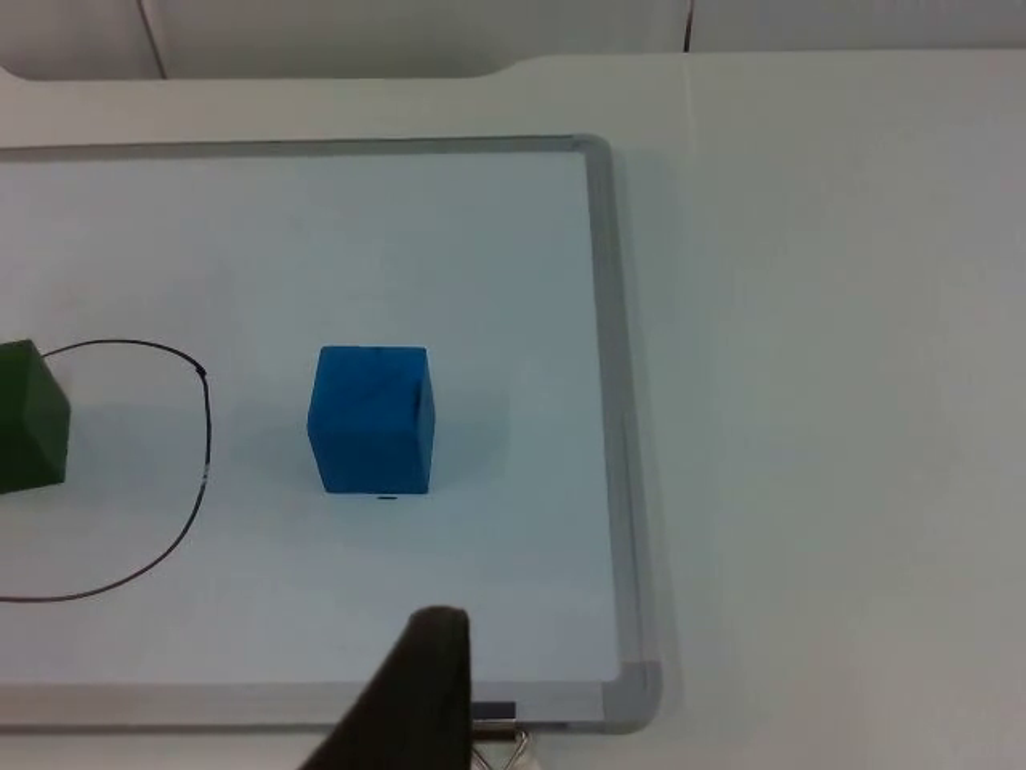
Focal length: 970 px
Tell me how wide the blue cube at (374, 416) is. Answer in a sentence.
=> The blue cube at (374, 416) has a width of 58 millimetres.
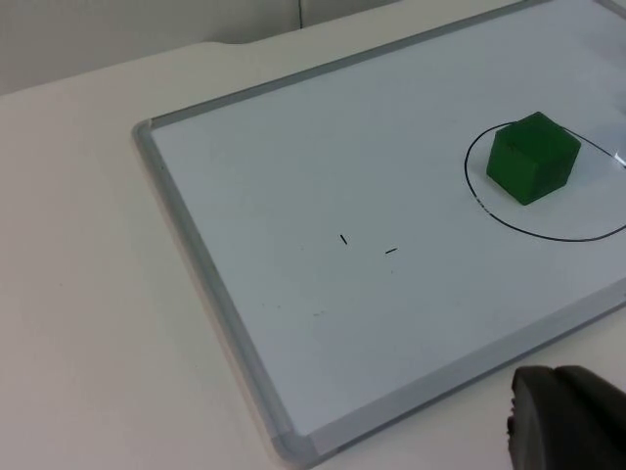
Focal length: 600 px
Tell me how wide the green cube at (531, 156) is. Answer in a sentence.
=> The green cube at (531, 156) has a width of 75 millimetres.
